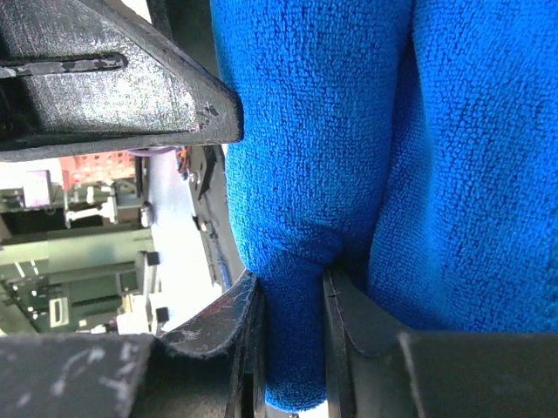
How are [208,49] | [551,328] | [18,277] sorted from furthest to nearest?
[18,277] > [208,49] > [551,328]

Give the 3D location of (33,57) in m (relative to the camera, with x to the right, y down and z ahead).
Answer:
(-0.066, -0.041, 0.107)

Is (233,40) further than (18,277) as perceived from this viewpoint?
No

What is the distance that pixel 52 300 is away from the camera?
3.86m

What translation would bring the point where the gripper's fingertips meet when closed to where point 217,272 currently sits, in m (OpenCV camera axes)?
(-0.067, 0.039, 0.218)

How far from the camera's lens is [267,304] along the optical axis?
0.313 feet

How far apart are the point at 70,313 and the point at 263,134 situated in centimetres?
441.5

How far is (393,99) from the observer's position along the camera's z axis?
10.1 centimetres

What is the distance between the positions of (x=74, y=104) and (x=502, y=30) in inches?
4.37

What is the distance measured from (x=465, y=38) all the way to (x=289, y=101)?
43mm

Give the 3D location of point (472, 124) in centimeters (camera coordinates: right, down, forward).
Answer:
(4.5, -2.0, 8.3)

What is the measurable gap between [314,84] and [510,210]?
5.4 cm

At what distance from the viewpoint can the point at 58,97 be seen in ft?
0.36

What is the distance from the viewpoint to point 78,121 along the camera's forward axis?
0.11 metres

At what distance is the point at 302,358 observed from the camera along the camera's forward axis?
11.9cm

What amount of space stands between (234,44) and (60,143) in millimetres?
60

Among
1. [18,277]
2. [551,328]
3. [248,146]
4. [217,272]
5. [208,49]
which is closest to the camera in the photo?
[551,328]

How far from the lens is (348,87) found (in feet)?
0.30

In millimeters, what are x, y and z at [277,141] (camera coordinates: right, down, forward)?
(0, -18, 99)

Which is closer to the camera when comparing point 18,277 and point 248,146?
point 248,146

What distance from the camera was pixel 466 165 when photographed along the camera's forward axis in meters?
0.09

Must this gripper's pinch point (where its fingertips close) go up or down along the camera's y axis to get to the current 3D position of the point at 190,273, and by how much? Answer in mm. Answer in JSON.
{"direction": "down", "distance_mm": 63}

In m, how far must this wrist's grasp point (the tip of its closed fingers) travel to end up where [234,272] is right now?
0.19

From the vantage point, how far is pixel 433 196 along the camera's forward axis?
9.5cm

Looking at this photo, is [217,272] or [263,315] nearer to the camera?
[263,315]

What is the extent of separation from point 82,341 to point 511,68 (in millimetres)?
89

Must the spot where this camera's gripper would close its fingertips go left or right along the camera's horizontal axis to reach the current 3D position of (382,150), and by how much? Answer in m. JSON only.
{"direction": "right", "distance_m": 0.020}
